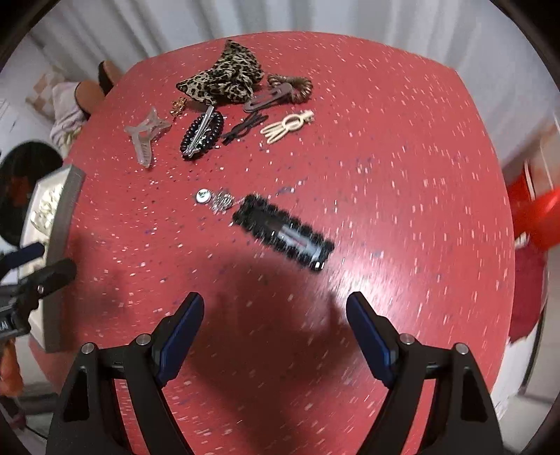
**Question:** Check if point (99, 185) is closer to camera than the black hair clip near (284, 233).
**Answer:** No.

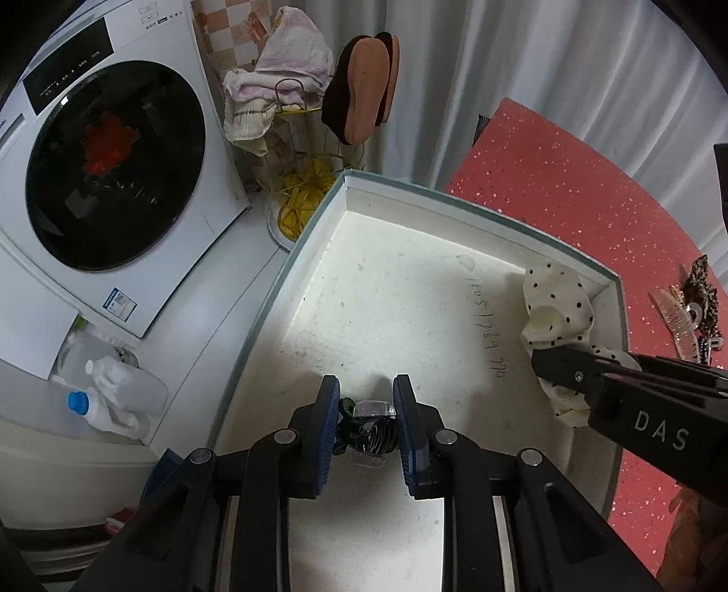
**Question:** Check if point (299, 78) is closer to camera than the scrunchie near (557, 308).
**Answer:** No.

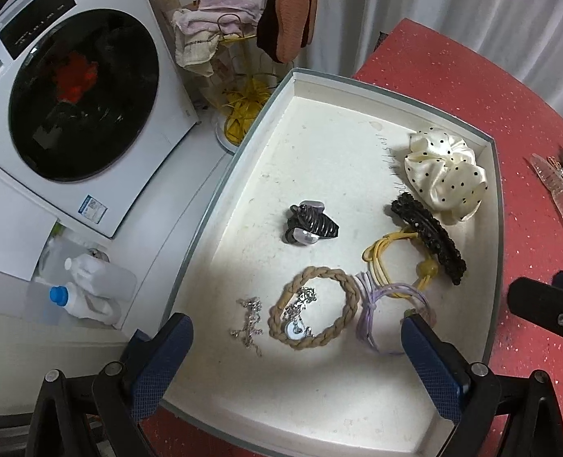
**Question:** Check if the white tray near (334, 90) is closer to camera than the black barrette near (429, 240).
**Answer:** No.

